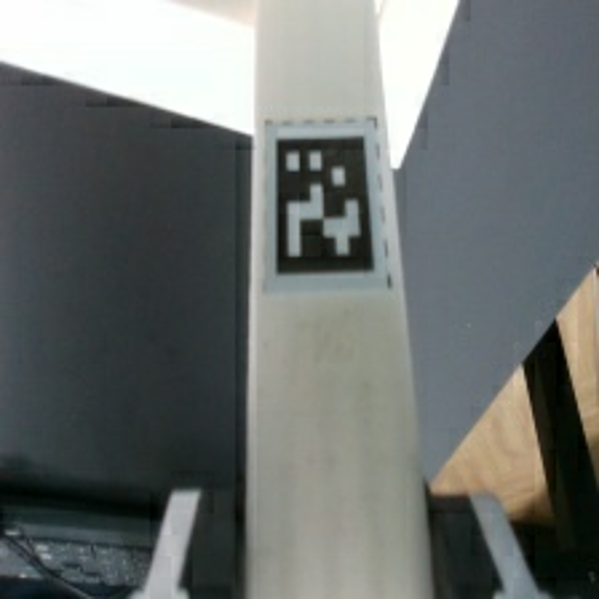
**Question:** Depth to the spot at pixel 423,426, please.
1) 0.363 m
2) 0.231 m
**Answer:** 1)

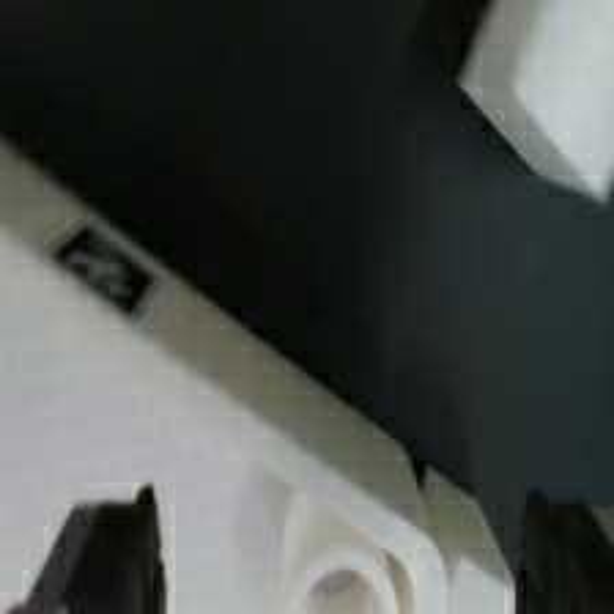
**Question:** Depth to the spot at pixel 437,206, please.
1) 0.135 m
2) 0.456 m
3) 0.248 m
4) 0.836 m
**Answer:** 1)

